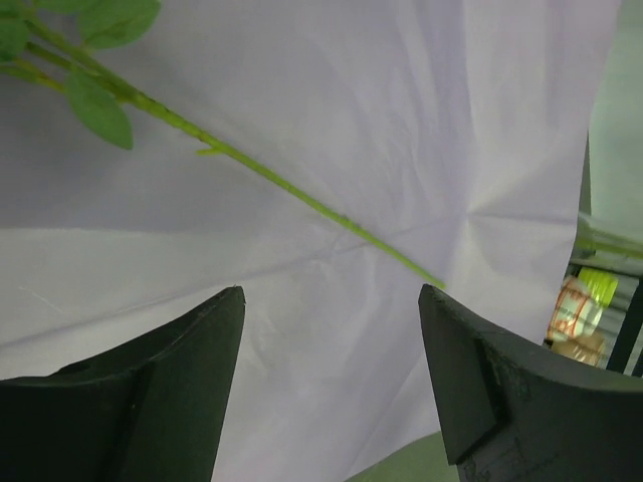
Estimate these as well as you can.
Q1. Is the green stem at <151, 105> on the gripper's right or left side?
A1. left

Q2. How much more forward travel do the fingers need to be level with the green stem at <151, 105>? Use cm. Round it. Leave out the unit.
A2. 9

